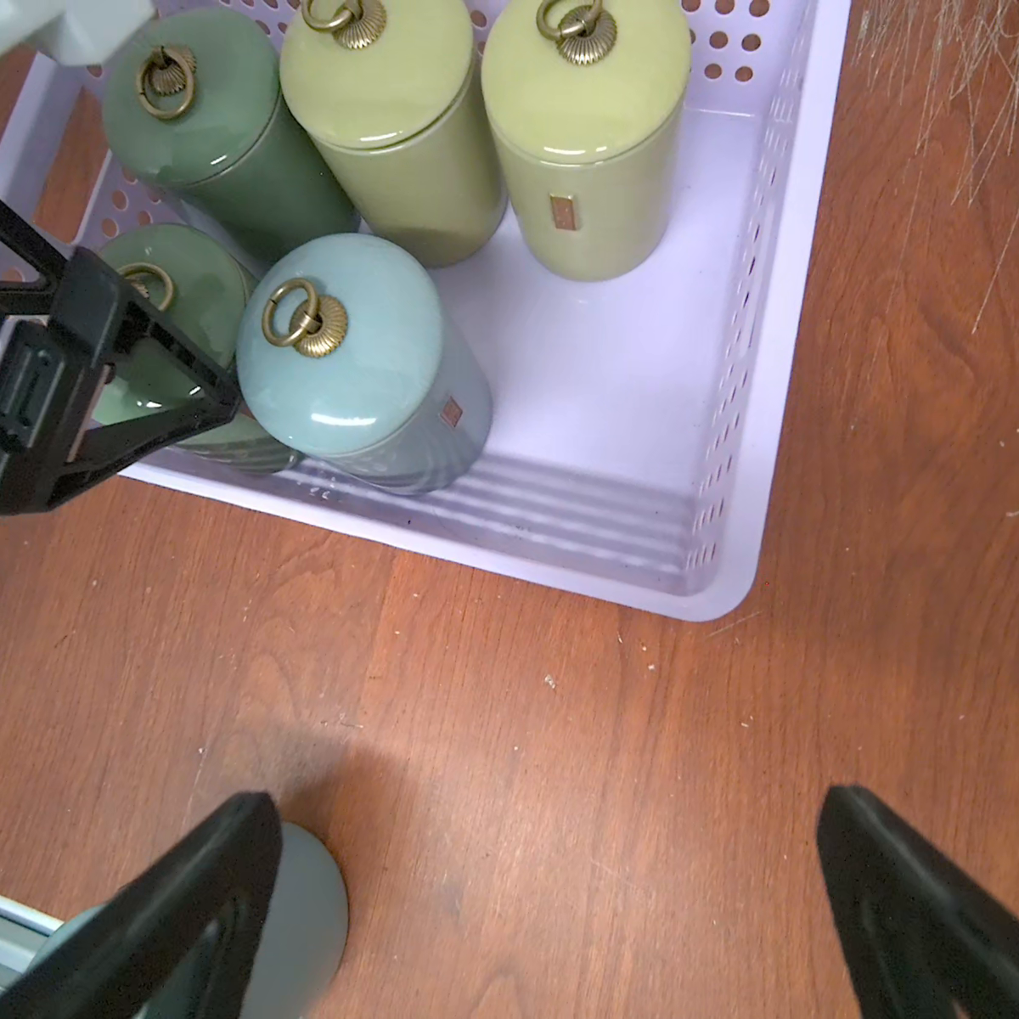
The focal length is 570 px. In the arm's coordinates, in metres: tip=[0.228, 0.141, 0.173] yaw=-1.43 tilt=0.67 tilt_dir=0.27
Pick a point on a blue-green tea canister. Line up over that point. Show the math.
Blue-green tea canister: at (168, 260)
Where the gripper would land: (596, 705)
Offset right in the picture ≈ -0.155 m
Offset up in the picture ≈ 0.154 m
Picture right, in the arm's axes = (cos(yaw), sin(yaw)) = (cos(-1.43), sin(-1.43)) = (0.140, -0.990)
Picture up, in the arm's axes = (-sin(yaw), cos(yaw)) = (0.990, 0.140)
Move = offset right * picture right + offset up * picture up = -0.155 * (0.140, -0.990) + 0.154 * (0.990, 0.140) = (0.131, 0.175) m
Target = tip + move = (0.228, 0.141) + (0.131, 0.175) = (0.359, 0.316) m
Length of the move = sqrt(0.131^2 + 0.175^2) = 0.219 m
Lined up before moving (within 0.02 m)? 0.219 >= 0.02, so no
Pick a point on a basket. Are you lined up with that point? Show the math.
Basket: at (610, 500)
Where the gripper would land: (596, 705)
Offset right in the picture ≈ 0.007 m
Offset up in the picture ≈ 0.086 m
Picture right, in the arm's axes = (cos(yaw), sin(yaw)) = (cos(-1.43), sin(-1.43)) = (0.140, -0.990)
Picture up, in the arm's axes = (-sin(yaw), cos(yaw)) = (0.990, 0.140)
Move = offset right * picture right + offset up * picture up = 0.007 * (0.140, -0.990) + 0.086 * (0.990, 0.140) = (0.086, 0.005) m
Target = tip + move = (0.228, 0.141) + (0.086, 0.005) = (0.314, 0.146) m
Length of the move = sqrt(0.086^2 + 0.005^2) = 0.086 m
Lined up (within 0.02 m)? 0.086 >= 0.02, so no
